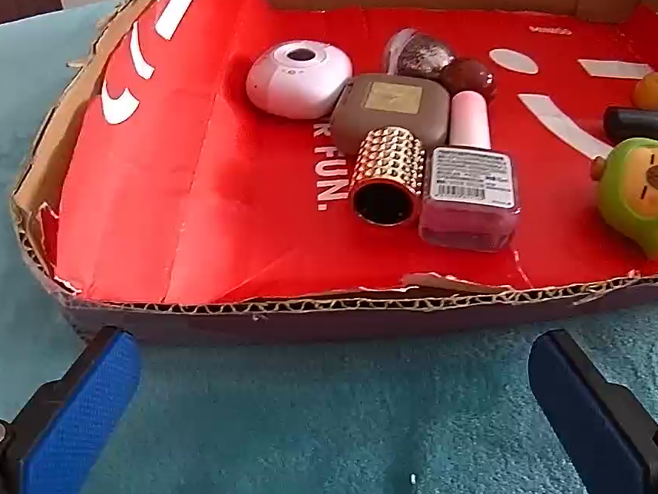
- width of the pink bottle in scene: 3.2 centimeters
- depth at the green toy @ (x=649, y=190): 14.7 centimeters
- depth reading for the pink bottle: 15.3 centimeters
